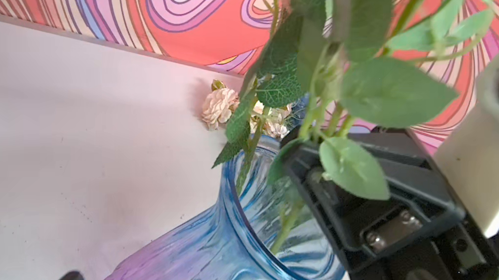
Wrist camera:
(1) Scanning the photo from top to bottom, which of the white bloom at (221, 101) or the green leaf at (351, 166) would you reach first?
Solution: The white bloom.
(2) Should I tell a person facing the camera to turn to their right from the green leaf to find the white bloom?
Solution: Yes.
(3) Which side edge of the image does the green leaf manage to be nearer to than the white bloom, left or right?
Solution: Right.
(4) Someone says the green leaf is nearer to the camera than the white bloom. Are they right?
Solution: Yes.
